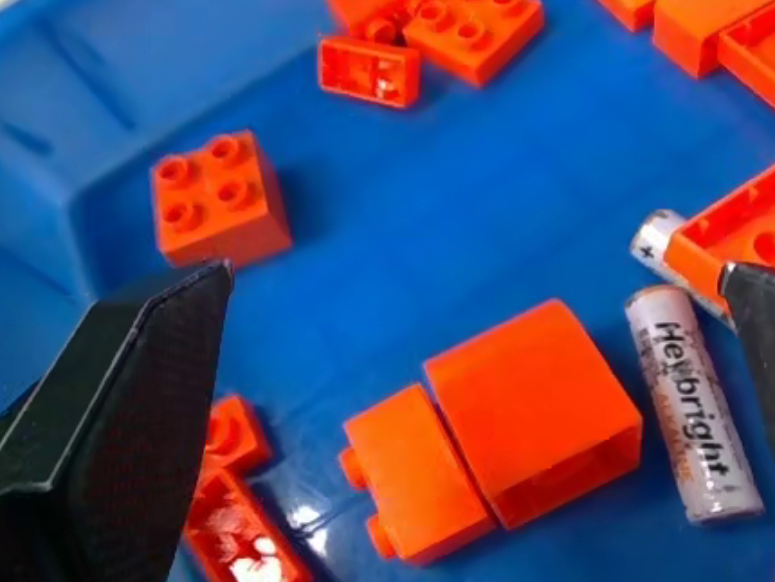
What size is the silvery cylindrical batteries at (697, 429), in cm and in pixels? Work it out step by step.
Actual span ≈ 4.8 cm
Opposite edges: (651, 288), (727, 517)
Span in the image = √((727 − 651)² + (517 − 288)²) = 241 px
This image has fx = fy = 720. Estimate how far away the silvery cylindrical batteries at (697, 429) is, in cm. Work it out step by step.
Distance from the camera = focal length × actual span / span in the image = 720 × 4.8 / 241 = 14.3 cm
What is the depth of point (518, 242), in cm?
18.2
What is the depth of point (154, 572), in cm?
7.2
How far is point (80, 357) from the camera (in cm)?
7.0
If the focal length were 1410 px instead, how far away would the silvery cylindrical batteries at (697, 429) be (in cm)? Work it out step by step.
Distance from the camera = focal length × actual span / span in the image = 1410 × 4.8 / 241 = 28.1 cm
